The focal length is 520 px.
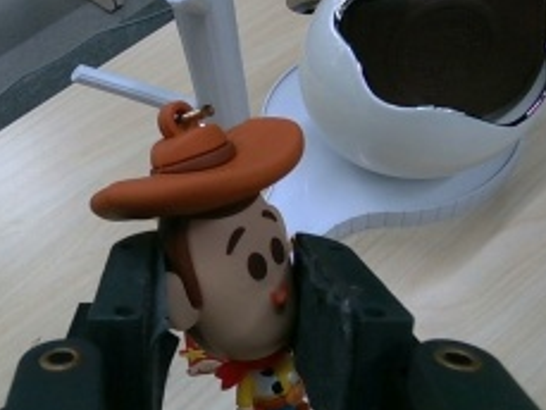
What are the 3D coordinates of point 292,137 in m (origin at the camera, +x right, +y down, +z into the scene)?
(0.003, -0.012, 0.096)

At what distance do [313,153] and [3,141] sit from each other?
0.267 meters

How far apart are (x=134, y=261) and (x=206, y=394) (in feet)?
0.703

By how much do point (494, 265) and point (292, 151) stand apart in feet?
0.824

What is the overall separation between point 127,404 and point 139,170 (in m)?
0.329

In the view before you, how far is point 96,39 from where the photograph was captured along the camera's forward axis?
1.887 metres

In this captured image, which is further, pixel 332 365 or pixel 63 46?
pixel 63 46

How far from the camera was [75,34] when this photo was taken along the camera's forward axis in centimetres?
191.4

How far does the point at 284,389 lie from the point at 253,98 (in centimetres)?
35.0

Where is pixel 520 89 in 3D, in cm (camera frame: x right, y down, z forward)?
(13.4, -6.3, 31.6)

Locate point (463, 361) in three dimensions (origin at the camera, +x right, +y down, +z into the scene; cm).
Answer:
(2.5, 2.1, 7.3)

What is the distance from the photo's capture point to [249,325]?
9.1 centimetres

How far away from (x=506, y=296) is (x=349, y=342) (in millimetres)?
252

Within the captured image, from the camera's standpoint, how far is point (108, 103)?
436mm

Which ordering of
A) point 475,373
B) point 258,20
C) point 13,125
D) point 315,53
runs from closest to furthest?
point 475,373 < point 315,53 < point 13,125 < point 258,20

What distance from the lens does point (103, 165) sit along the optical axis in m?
0.392

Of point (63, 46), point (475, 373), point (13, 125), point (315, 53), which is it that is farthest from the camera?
point (63, 46)

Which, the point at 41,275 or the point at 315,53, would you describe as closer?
the point at 315,53

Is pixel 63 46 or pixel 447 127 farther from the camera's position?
pixel 63 46

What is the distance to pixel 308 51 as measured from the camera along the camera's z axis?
0.303m

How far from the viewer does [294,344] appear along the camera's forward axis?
0.098m

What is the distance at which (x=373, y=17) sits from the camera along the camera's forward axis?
0.294 metres

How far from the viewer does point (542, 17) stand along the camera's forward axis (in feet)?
0.996
